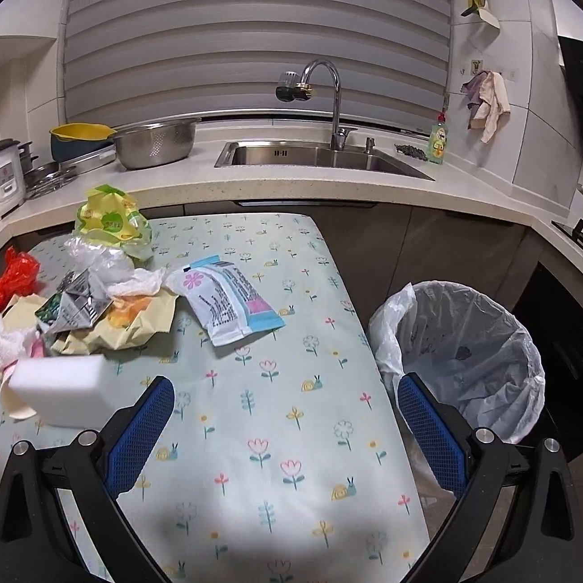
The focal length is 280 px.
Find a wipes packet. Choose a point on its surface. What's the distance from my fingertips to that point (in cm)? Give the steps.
Where the fingertips would meet: at (289, 378), depth ~ 12.9 cm
Wipes packet: at (224, 300), depth ~ 26.5 cm
Ahead = object depth - fingertip depth = 26.5 - 12.9 = 13.6 cm
Right of the fingertips ~ -6.2 cm
Down from the fingertips ~ -3.7 cm
Straight-line distance = sqrt(ahead**2 + right**2 + down**2) = sqrt(13.6**2 + (-6.2)**2 + (-3.7)**2) = 15.4 cm
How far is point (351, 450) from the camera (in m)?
0.19
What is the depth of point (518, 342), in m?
0.29
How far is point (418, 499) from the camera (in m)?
0.15
